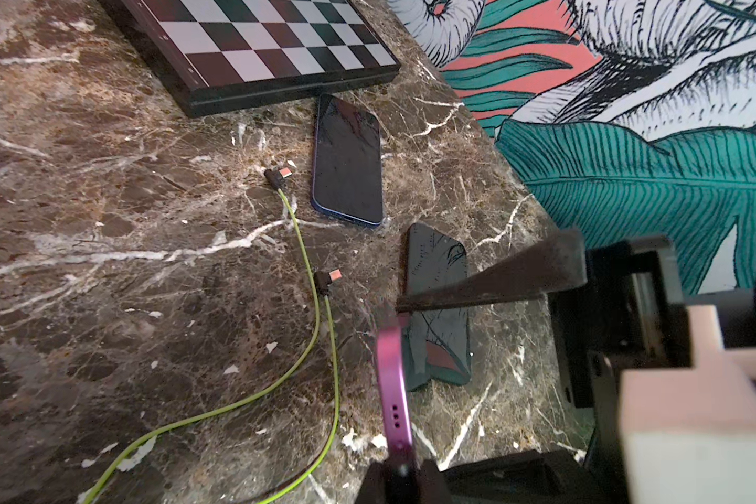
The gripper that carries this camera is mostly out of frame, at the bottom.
**Measured only along the gripper's pointing direction, how far away from the fingertips is the blue-edged phone located at column 348, row 158?**
30.4 cm

**Measured only along the gripper's pointing direction, how far away from the fingertips is the dark phone located at column 434, row 256?**
26.8 cm

**Please check if the fingers are aligned to the dark phone located at column 434, row 256 within 3.5 cm. Answer yes or no.**
no

**Where is the blue-edged phone located at column 348, row 158 left-right relative to the gripper fingers, and how far?**
left 5.2 cm

**How far does the camera sit from the small dark plug located at column 401, row 491?**
8.6 cm

